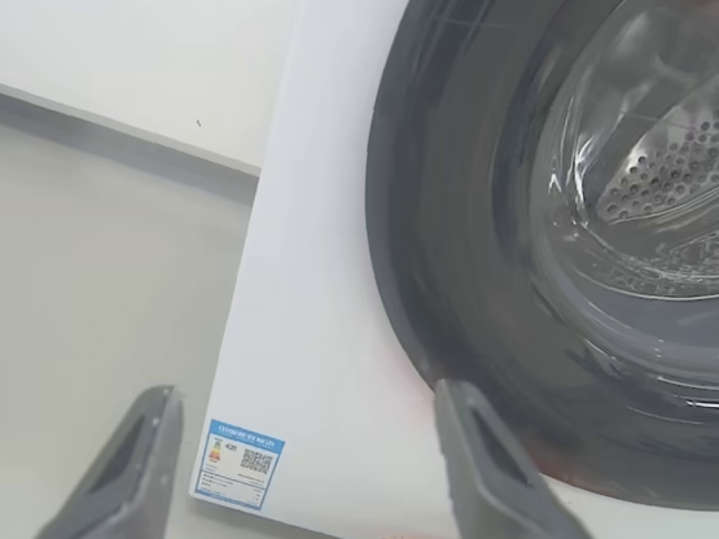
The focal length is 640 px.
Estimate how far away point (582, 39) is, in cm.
33.2
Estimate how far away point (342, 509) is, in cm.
61.5
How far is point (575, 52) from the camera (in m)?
0.337
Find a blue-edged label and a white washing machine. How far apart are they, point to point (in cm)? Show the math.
Blue-edged label: pixel (242, 452), depth ≈ 58.4 cm
White washing machine: pixel (702, 187), depth ≈ 39.8 cm
Offset in the image plane ≈ 36.9 cm
Depth offset = 58.4 - 39.8 = 18.6 cm
Total distance = sqrt(offset in the image plane^2 + depth offset^2) = sqrt(36.9^2 + 18.6^2) = 41.3 cm
